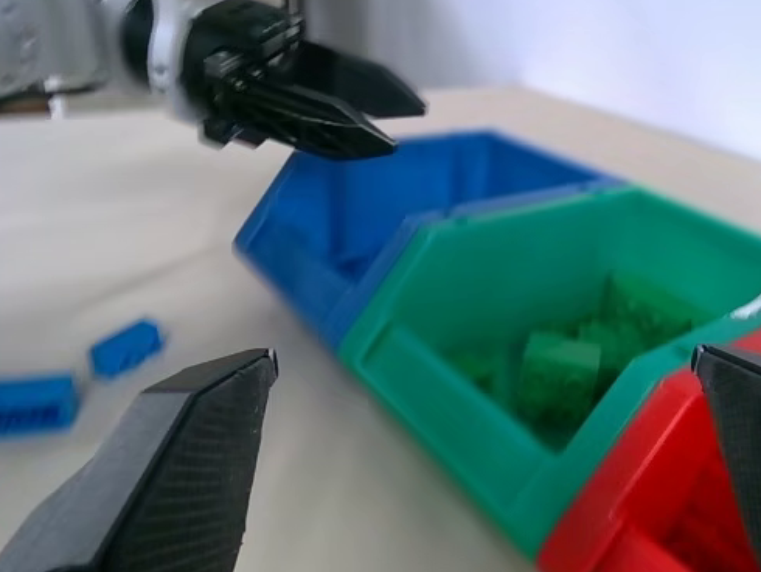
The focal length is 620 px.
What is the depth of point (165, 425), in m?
0.07
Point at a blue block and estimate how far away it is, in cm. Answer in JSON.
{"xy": [41, 403], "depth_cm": 23.9}
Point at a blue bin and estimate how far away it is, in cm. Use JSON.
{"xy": [331, 226], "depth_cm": 35.5}
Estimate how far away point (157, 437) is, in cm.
6.7
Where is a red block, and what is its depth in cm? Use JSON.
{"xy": [648, 552], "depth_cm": 16.3}
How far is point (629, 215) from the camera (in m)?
0.33
